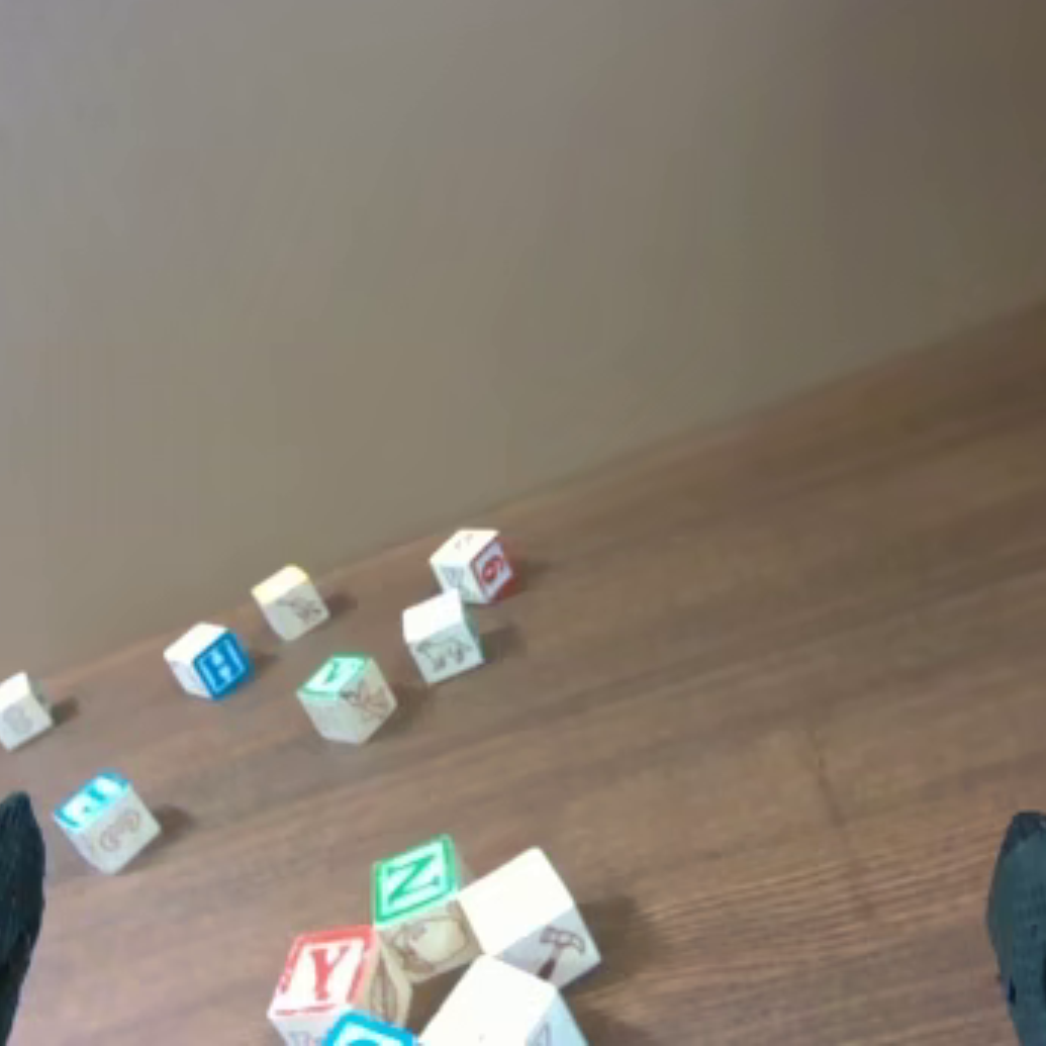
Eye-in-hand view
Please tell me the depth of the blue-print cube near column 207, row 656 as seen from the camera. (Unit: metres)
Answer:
Approximately 0.548 m.
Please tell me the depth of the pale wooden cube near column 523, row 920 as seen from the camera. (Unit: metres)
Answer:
Approximately 0.298 m.
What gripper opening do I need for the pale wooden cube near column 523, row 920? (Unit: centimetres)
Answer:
Approximately 3.1 cm.
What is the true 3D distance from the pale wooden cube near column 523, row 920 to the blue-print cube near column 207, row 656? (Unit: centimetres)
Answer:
Approximately 30.8 cm.
